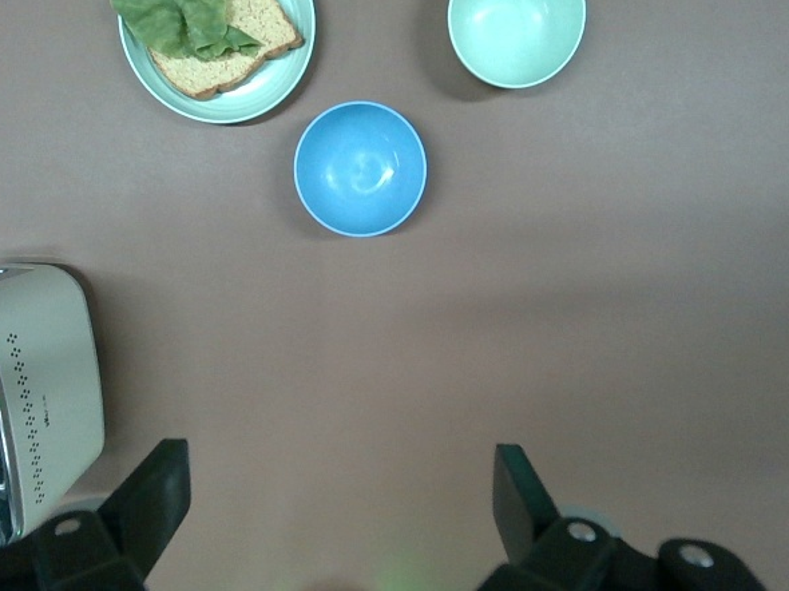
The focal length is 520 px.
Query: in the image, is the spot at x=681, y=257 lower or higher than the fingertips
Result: higher
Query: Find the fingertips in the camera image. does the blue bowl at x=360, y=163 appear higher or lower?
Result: higher
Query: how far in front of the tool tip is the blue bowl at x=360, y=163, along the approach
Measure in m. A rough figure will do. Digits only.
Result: 0.42
